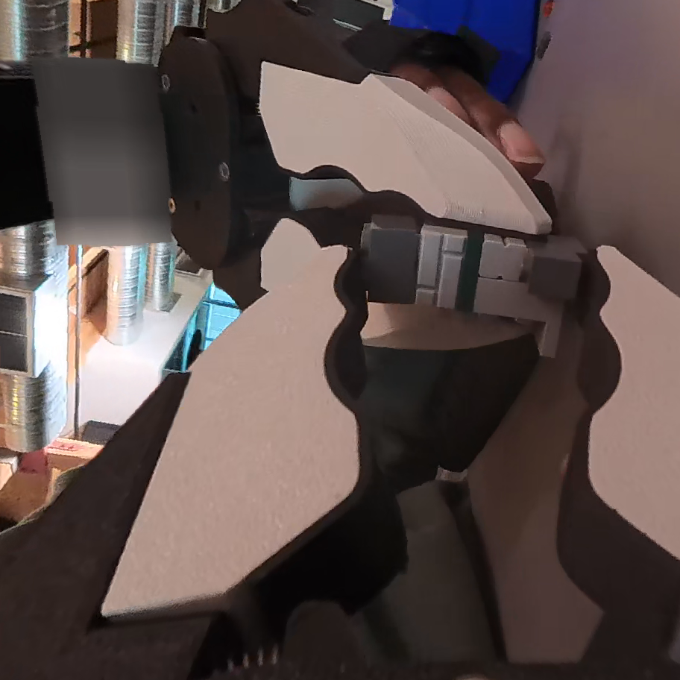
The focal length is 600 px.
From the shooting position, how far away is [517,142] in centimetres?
15.3

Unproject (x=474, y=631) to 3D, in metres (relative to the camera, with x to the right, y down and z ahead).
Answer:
(0.060, 0.121, 0.254)

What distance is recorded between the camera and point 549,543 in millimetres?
228

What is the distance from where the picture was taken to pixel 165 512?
0.258 feet

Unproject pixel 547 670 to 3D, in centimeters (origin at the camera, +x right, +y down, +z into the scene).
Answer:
(1.9, 2.9, 5.2)

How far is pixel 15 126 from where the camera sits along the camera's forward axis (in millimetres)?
184

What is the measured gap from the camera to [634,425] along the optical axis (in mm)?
76

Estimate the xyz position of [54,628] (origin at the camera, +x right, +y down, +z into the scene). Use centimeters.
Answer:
(-2.6, 2.8, 7.0)

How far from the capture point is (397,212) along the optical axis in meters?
0.139

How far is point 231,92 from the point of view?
178 millimetres

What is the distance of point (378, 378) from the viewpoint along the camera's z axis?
1.324ft

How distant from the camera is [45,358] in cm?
462.0
